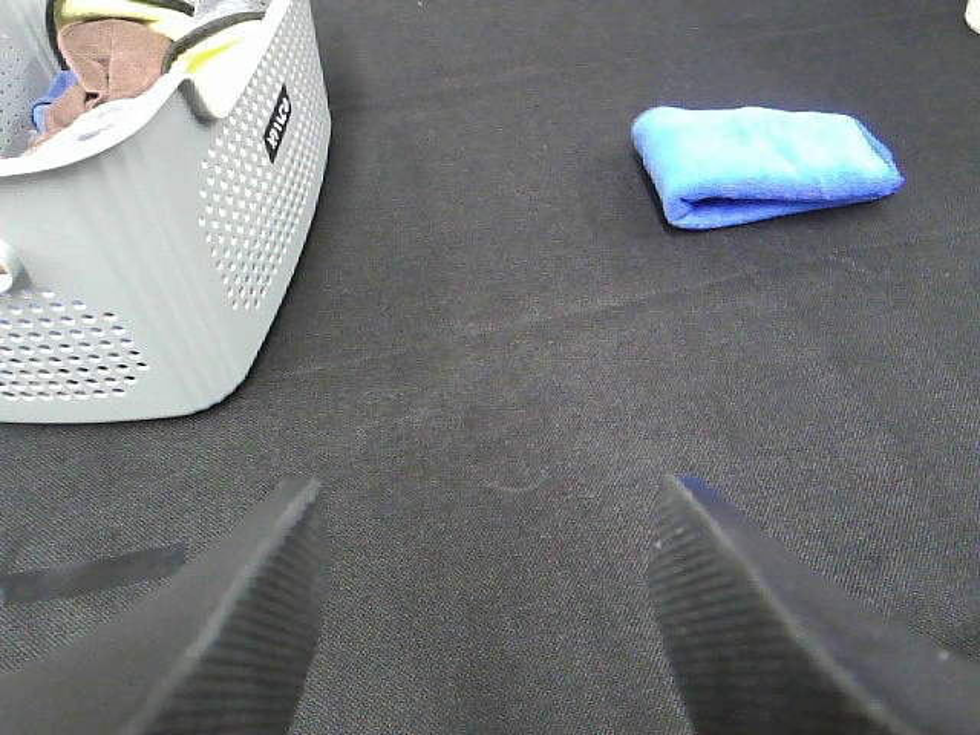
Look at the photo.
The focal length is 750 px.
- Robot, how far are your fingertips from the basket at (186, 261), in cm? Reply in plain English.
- The Euclidean distance from the gripper fingertips to the basket at (186, 261) is 31.4 centimetres.
